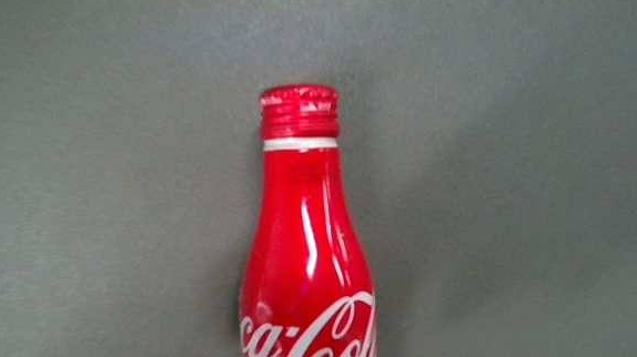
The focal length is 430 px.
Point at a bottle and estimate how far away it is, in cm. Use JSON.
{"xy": [307, 298], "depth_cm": 13.5}
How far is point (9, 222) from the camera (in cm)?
17.6
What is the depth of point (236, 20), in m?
0.166
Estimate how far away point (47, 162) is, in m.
0.173
